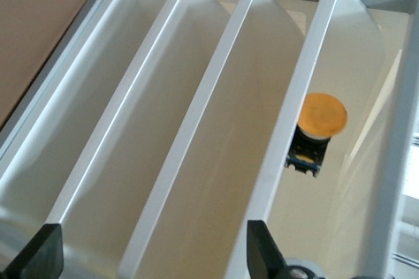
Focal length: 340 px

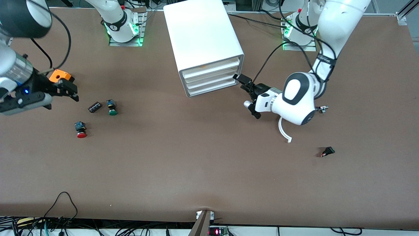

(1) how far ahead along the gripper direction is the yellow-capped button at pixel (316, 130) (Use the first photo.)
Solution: 88 millimetres or so.
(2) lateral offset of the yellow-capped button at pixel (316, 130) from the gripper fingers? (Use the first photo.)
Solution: 112 millimetres to the right, more or less.
